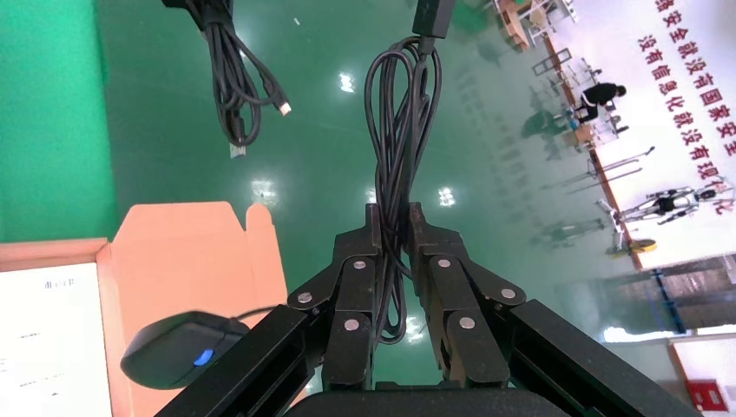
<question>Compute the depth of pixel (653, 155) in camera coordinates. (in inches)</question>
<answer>144.7</answer>
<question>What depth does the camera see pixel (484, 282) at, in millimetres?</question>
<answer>107</answer>
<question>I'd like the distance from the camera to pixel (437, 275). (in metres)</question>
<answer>0.108</answer>
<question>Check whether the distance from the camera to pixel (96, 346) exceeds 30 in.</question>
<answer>No.</answer>
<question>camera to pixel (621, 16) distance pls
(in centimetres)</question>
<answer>368.1</answer>
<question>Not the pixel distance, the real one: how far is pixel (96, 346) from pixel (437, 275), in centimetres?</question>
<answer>51.4</answer>
